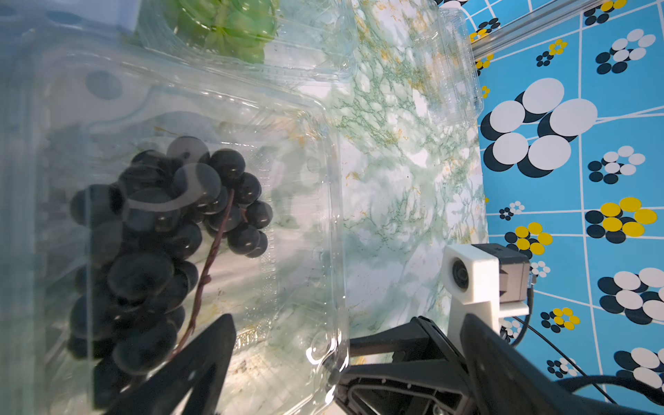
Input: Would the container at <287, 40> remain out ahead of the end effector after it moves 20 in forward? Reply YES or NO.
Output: NO
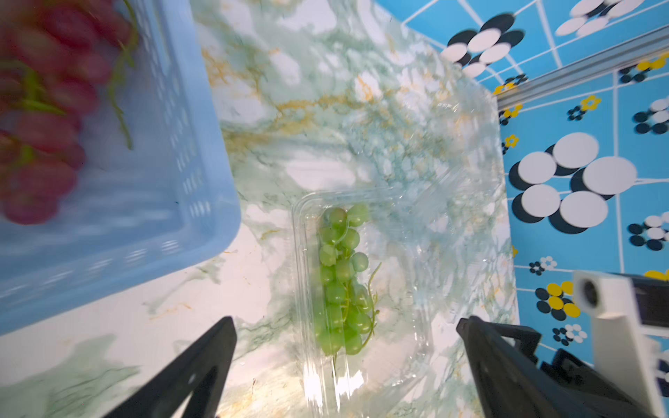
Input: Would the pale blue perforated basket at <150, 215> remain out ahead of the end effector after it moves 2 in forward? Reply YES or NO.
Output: YES
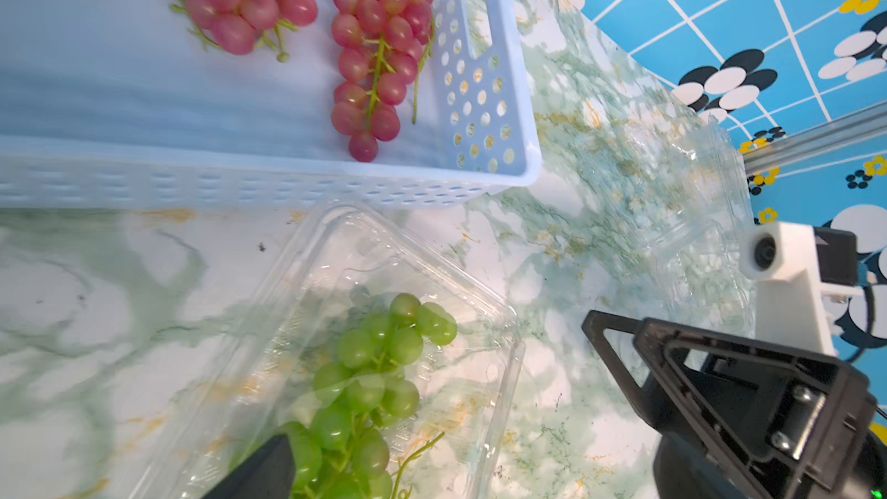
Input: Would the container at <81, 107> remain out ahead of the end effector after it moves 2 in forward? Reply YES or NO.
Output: YES
